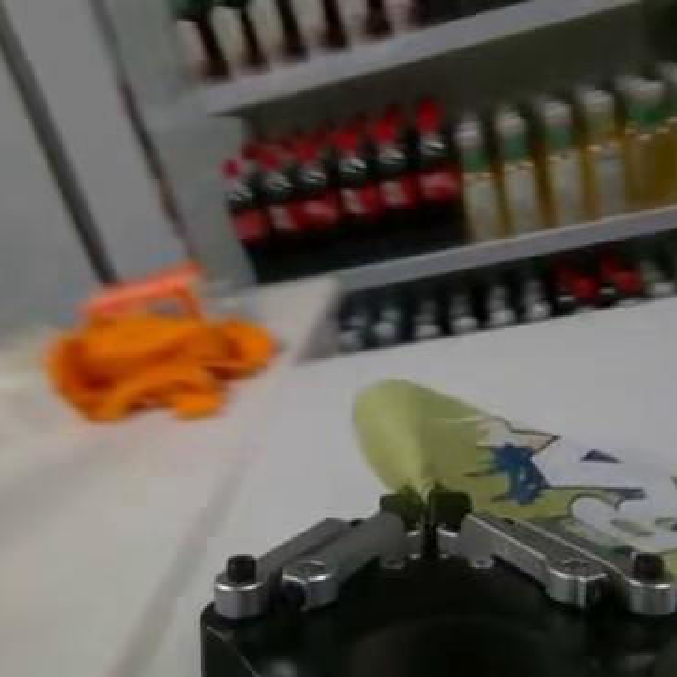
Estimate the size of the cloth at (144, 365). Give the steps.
Physical size: about 24.4 cm
Edges: (47, 370), (267, 360)
Size in pixels = sqrt((267 - 47)^2 + (370 - 360)^2) = 220 px
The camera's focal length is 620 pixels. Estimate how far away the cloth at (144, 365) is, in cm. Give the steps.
Distance from the camera = focal length * physical size / size in pixels = 620 * 24.4 / 220 = 68.8 cm
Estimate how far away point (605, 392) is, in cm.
47.5
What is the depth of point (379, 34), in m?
1.007
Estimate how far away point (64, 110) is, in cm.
166.4
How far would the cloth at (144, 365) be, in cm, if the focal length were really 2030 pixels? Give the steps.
Distance from the camera = focal length * physical size / size in pixels = 2030 * 24.4 / 220 = 225.1 cm
